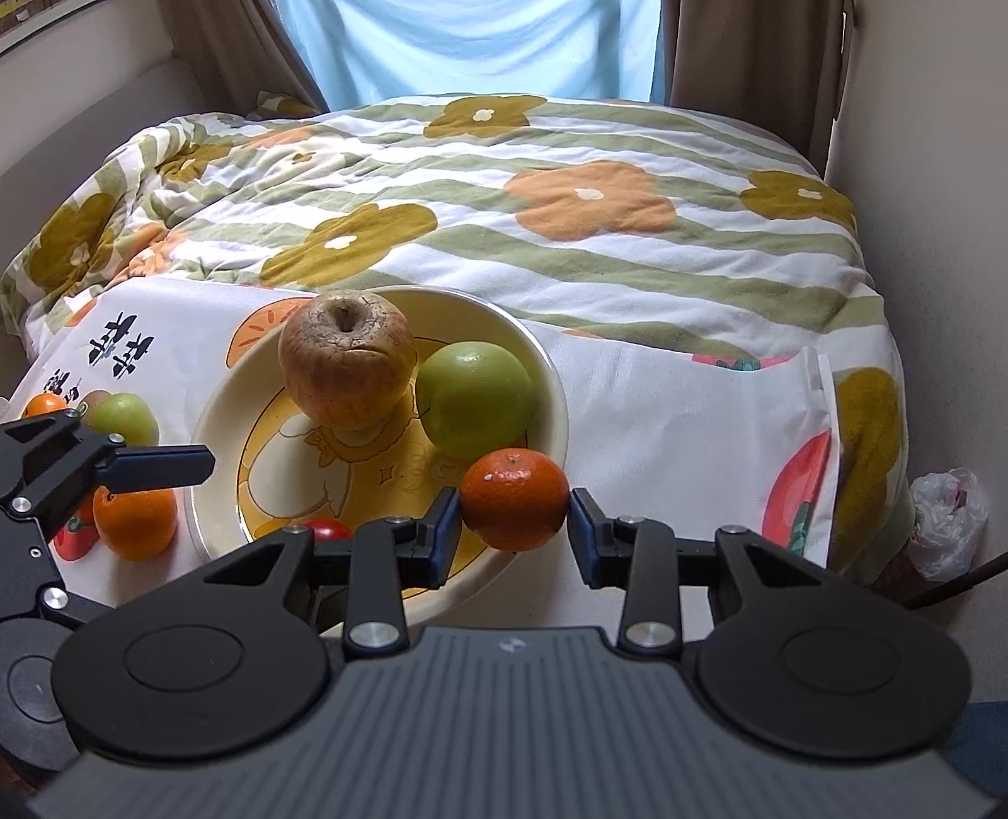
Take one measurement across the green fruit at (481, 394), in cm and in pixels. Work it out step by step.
True size ≈ 5.4 cm
Opposite edges: (420, 420), (529, 375)
Apparent size = √((529 - 420)² + (420 - 375)²) = 118 px
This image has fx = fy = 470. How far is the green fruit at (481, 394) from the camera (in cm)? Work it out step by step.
Depth = focal length · true size / apparent size = 470 · 5.4 / 118 = 21.5 cm
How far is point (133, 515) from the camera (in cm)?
18.6
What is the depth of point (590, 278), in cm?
60.5
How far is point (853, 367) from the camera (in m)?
0.432
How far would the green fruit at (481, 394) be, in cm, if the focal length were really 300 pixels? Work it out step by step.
Depth = focal length · true size / apparent size = 300 · 5.4 / 118 = 13.7 cm
